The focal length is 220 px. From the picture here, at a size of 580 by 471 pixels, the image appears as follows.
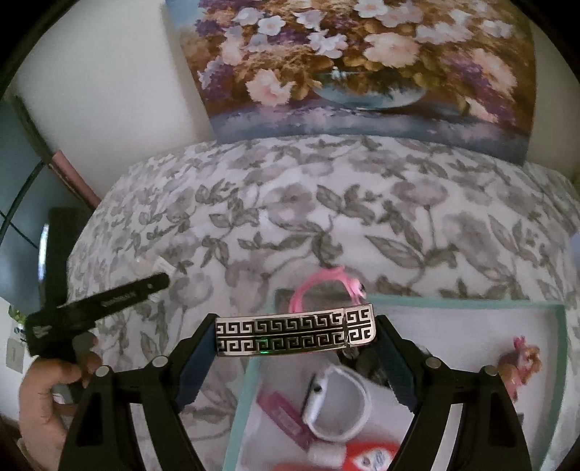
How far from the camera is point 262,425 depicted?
0.474 ft

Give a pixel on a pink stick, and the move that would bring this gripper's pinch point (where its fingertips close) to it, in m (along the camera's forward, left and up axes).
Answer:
[283,416], offset (0.008, 0.009, -0.086)

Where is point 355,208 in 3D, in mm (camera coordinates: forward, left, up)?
(232, -67, 51)

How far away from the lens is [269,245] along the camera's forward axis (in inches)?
9.32

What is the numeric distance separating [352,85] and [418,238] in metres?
0.236

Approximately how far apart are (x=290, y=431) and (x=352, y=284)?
121 mm

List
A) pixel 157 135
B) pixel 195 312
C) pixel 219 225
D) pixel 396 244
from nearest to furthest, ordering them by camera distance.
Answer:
pixel 396 244 → pixel 195 312 → pixel 219 225 → pixel 157 135

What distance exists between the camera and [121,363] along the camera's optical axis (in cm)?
20.8

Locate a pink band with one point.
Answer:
[319,286]

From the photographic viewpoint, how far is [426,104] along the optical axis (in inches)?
8.66

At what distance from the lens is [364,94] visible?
9.81 inches

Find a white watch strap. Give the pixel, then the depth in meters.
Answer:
(340, 405), 0.140 meters

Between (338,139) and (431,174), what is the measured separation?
15.1cm

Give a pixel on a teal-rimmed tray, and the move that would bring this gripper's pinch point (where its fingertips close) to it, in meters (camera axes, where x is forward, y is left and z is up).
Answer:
[469,304], offset (-0.001, -0.133, -0.001)

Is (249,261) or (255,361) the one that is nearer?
(255,361)

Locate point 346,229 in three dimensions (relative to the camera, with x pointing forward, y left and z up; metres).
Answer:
(0.221, -0.053, 0.026)

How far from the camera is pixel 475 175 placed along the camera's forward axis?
0.212 meters

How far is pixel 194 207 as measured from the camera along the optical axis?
317 mm

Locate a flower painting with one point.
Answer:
[362,65]

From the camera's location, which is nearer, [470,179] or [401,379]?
[401,379]

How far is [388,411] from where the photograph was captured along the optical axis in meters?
0.128

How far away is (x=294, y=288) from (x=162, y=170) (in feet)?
1.512
